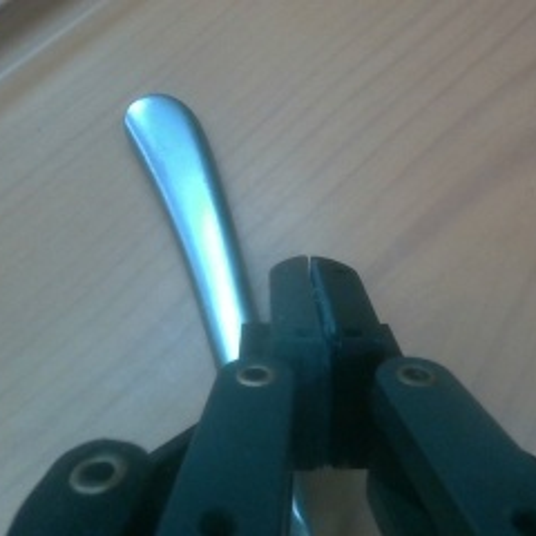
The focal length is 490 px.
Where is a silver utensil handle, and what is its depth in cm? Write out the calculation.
Pixel: (186, 190)
Edges: (176, 233), (228, 213)
Span in pixels = sqrt((228 - 176)^2 + (233 - 213)^2) = 56 px
Physical span ≈ 1.4 cm
Distance from the camera = focal length * physical span / span in pixels = 490 * 1.4 / 56 = 12.2 cm
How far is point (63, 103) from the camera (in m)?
0.13
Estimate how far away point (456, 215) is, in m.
0.13
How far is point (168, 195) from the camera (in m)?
0.12
